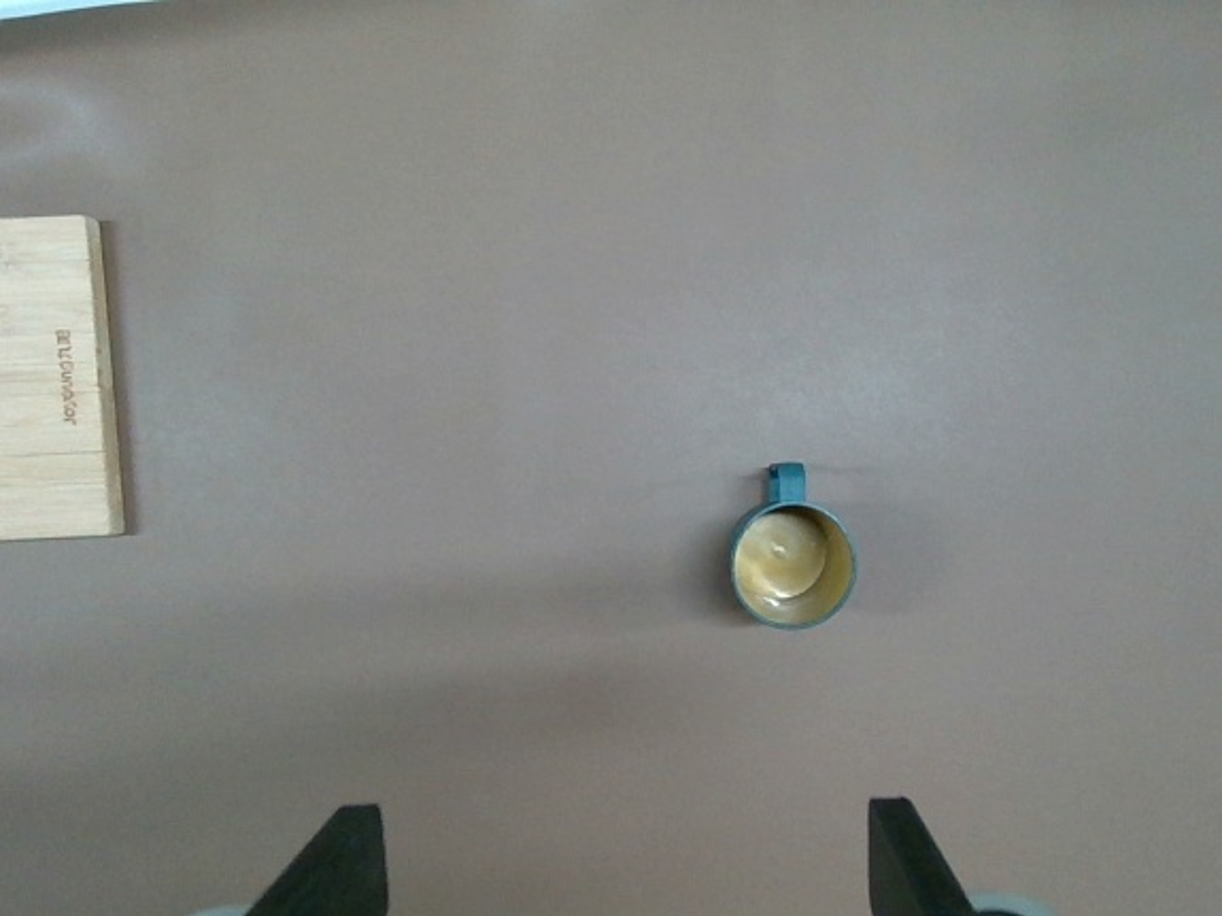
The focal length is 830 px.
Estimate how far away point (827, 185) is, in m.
0.606
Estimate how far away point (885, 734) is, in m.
0.631
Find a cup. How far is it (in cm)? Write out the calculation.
Position in the image: (791, 547)
Endpoints: (793, 464), (793, 628)
Apparent size = 628 − 464 = 164 px
Physical size ≈ 11.8 cm
Depth = focal length × physical size ÷ apparent size = 830 × 11.8 ÷ 164 = 59.7 cm
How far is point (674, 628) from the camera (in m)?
0.628
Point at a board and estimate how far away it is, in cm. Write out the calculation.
Position in the image: (58, 423)
Endpoints: (61, 217), (61, 536)
Apparent size = 536 − 217 = 319 px
Physical size ≈ 23.6 cm
Depth = focal length × physical size ÷ apparent size = 830 × 23.6 ÷ 319 = 61.4 cm
